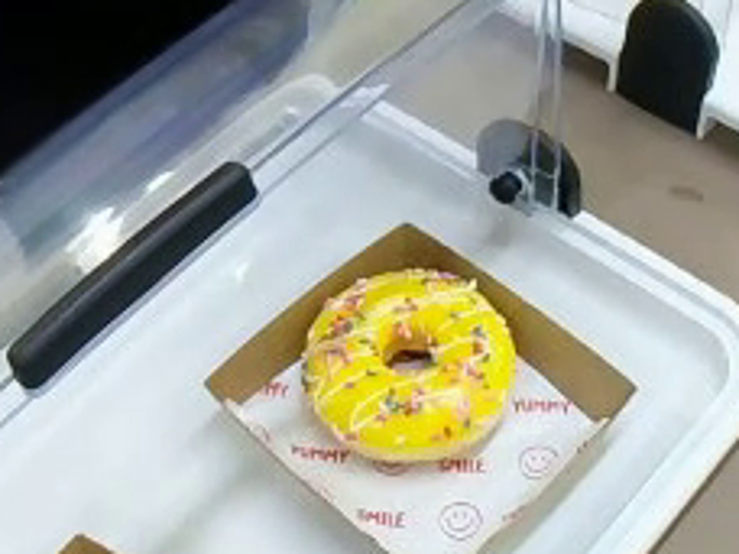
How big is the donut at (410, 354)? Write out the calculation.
Physical span ≈ 9.0 cm
Opposite edges: (306, 366), (513, 366)
Apparent span = 513 - 306 = 207 px
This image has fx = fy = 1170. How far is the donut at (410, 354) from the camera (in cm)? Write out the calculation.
Distance = focal length · physical span / apparent span = 1170 · 9.0 / 207 = 50.9 cm
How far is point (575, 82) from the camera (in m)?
0.642
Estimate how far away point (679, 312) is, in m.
0.538
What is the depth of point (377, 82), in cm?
39.3
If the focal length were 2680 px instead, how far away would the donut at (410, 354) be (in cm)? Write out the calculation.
Distance = focal length · physical span / apparent span = 2680 · 9.0 / 207 = 116.5 cm
